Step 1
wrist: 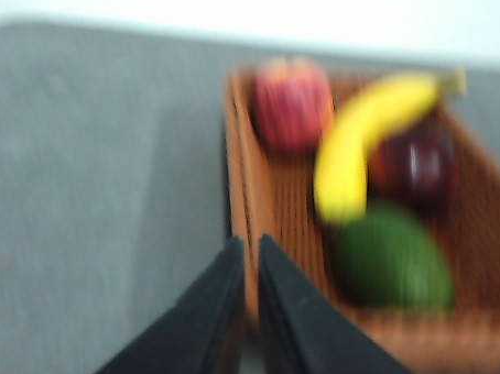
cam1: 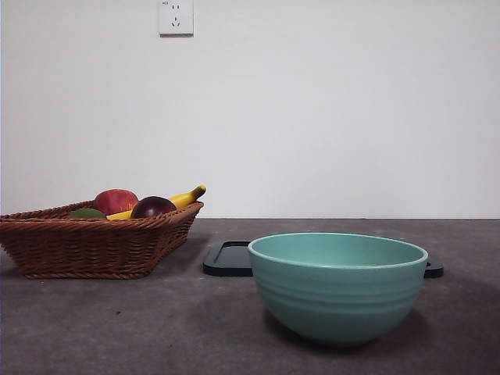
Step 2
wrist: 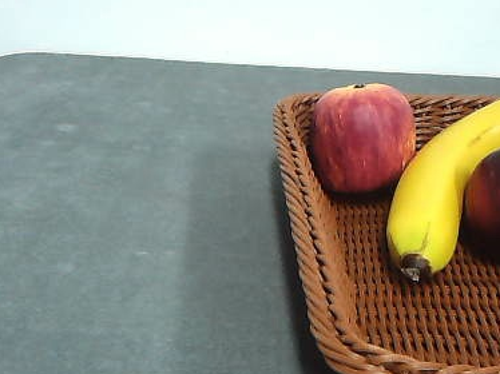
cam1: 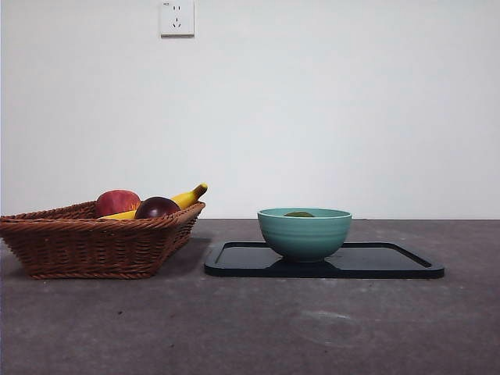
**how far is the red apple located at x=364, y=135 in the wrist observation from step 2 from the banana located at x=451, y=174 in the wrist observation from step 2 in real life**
0.056 m

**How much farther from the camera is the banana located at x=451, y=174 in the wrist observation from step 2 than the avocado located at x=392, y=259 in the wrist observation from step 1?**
0.063 m

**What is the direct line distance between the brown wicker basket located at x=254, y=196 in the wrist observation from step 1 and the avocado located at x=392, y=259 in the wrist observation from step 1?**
0.089 m

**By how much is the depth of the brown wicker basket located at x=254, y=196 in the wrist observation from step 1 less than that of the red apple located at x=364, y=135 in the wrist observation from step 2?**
0.052 m

